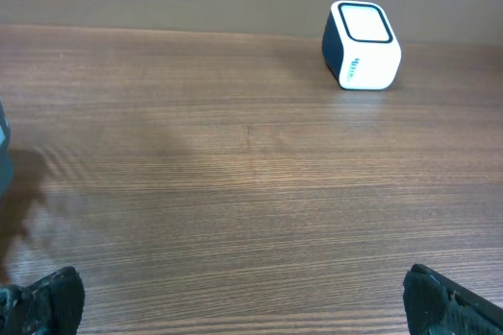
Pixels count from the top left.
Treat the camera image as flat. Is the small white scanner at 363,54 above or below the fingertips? The small white scanner at 363,54 appears above the fingertips in the camera image.
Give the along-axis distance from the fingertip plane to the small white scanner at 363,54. Looking down the gripper's axis, the fingertips are behind the small white scanner at 363,54 by 0.390 meters.
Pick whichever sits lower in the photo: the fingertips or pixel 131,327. Pixel 131,327 is lower in the photo.
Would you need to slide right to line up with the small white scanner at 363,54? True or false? true
